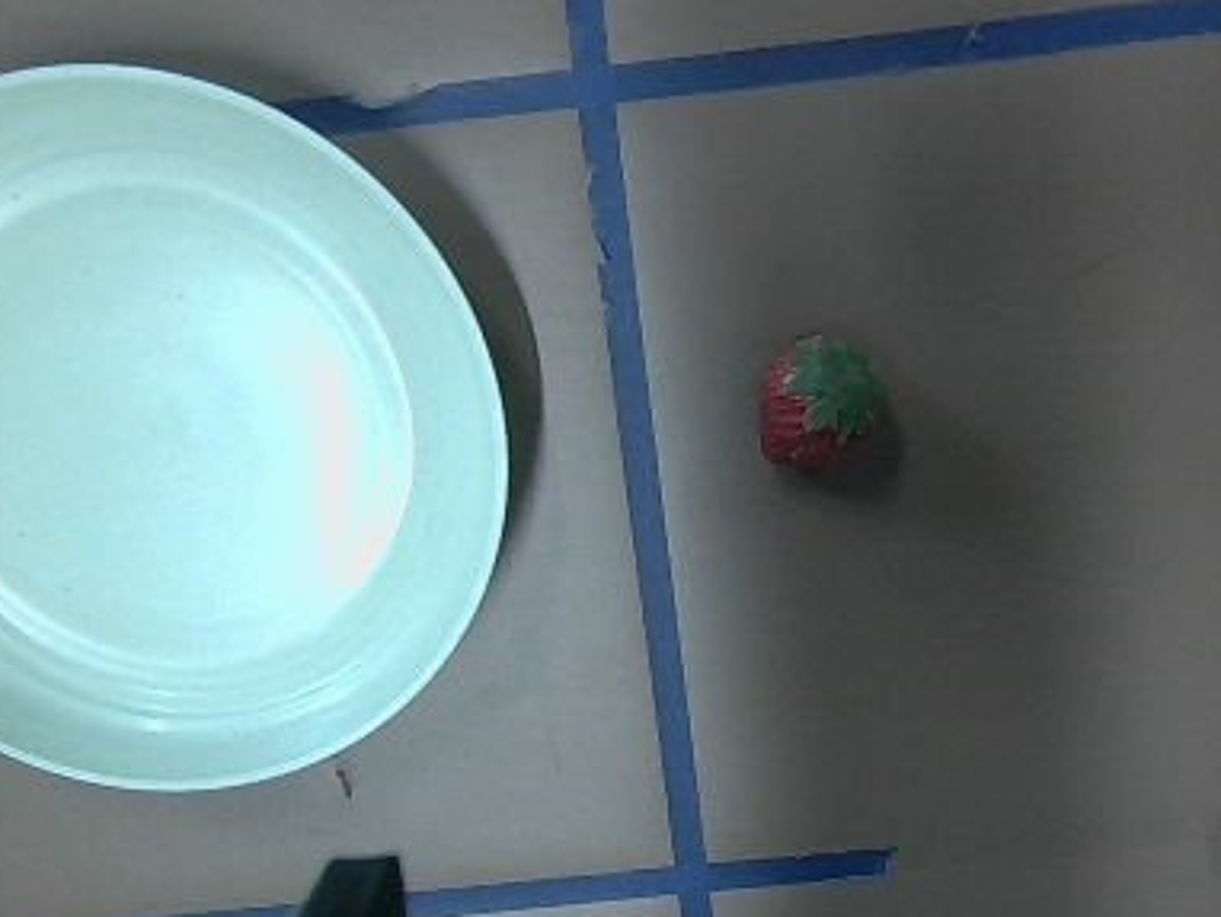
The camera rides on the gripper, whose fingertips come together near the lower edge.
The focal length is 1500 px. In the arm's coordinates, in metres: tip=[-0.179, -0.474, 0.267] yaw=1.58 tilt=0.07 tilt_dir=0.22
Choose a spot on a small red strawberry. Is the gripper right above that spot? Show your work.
Small red strawberry: pixel (823, 394)
Going straight down, the gripper lands at: (795, 434)
Offset right in the image ≈ 0.007 m
Offset up in the image ≈ 0.010 m
Image right, in the arm's axes = (cos(yaw), sin(yaw)) = (cos(1.58), sin(1.58)) = (-0.009, 1.000)
Image up, in the arm's axes = (-sin(yaw), cos(yaw)) = (-1.000, -0.009)
Move = offset right × image right + offset up × image up = 0.007 × (-0.009, 1.000) + 0.010 × (-1.000, -0.009) = (-0.010, 0.007) m
Goal = tip + move = (-0.179, -0.474) + (-0.010, 0.007) = (-0.189, -0.467) m
Distance to move = √((-0.010)² + 0.007²) = 0.012 m
Lined up (within 0.02 m)? 0.012 < 0.02, so yes
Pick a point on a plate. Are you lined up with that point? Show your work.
Plate: pixel (132, 426)
Going straight down, the gripper lands at: (795, 434)
Offset right in the image ≈ -0.182 m
Offset up in the image ≈ 0.001 m
Image right, in the arm's axes = (cos(yaw), sin(yaw)) = (cos(1.58), sin(1.58)) = (-0.009, 1.000)
Image up, in the arm's axes = (-sin(yaw), cos(yaw)) = (-1.000, -0.009)
Move = offset right × image right + offset up × image up = -0.182 × (-0.009, 1.000) + 0.001 × (-1.000, -0.009) = (0.001, -0.182) m
Goal = tip + move = (-0.179, -0.474) + (0.001, -0.182) = (-0.178, -0.656) m
Distance to move = √(0.001² + (-0.182)²) = 0.182 m
Lined up (within 0.02 m)? 0.182 ≥ 0.02, so no
